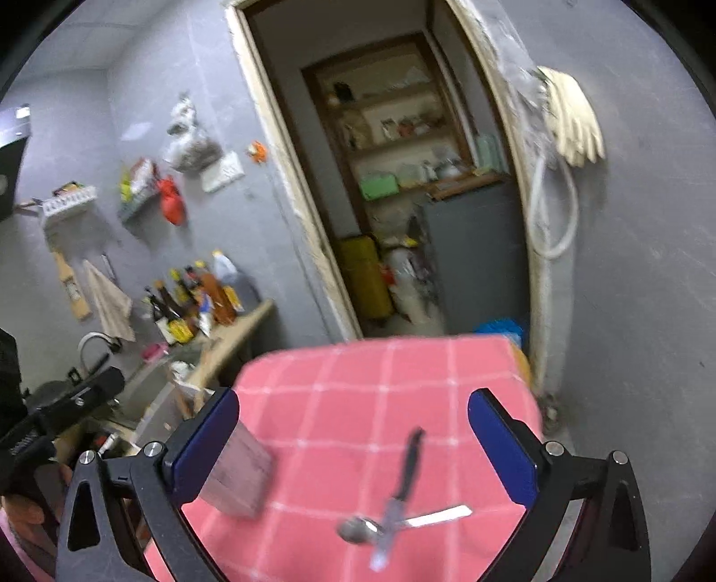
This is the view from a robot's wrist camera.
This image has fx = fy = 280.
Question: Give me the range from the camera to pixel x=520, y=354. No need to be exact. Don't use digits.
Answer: Forty-three centimetres.

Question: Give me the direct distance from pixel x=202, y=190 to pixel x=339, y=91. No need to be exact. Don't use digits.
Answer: One hundred forty-two centimetres.

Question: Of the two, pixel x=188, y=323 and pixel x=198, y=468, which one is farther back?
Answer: Pixel x=188, y=323.

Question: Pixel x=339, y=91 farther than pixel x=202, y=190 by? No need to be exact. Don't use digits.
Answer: Seventy centimetres.

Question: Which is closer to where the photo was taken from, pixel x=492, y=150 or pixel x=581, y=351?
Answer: Pixel x=581, y=351.

